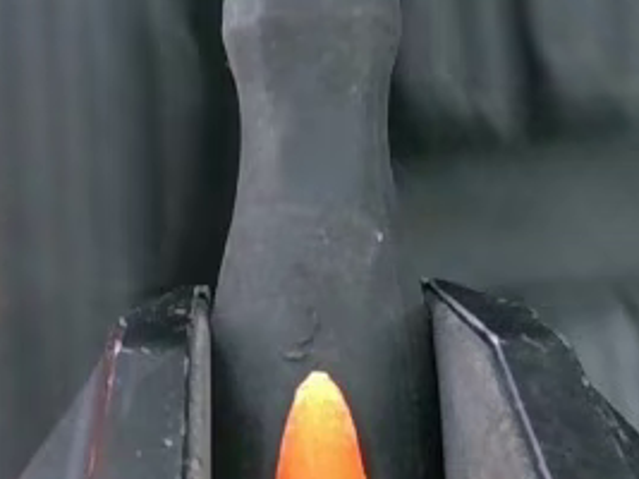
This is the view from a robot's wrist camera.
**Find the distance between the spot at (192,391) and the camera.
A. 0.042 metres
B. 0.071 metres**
B

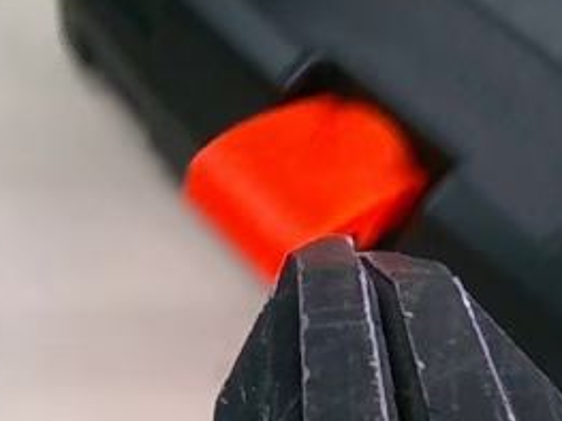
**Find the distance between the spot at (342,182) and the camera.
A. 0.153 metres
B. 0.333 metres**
A

